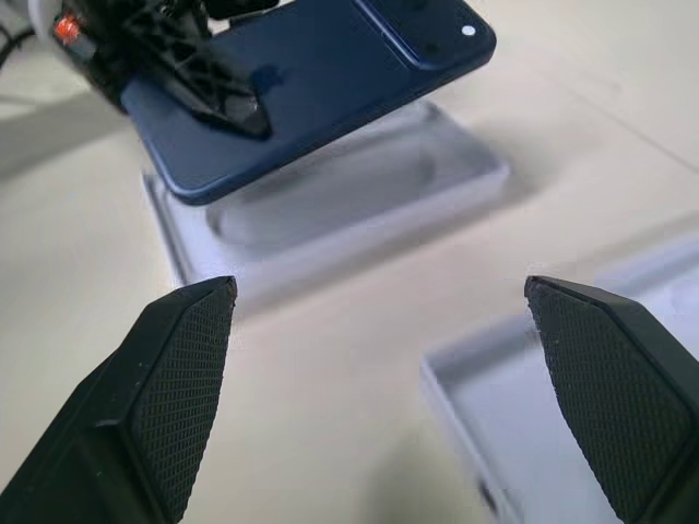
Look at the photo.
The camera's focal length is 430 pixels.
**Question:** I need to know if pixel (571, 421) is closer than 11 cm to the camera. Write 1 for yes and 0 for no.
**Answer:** 1

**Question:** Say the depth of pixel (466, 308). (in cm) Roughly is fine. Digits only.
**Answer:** 19

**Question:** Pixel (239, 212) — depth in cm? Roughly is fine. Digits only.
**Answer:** 23

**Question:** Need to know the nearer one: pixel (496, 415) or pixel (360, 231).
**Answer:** pixel (496, 415)

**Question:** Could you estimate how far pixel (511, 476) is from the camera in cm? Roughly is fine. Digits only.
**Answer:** 14

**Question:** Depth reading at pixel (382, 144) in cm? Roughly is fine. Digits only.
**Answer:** 26

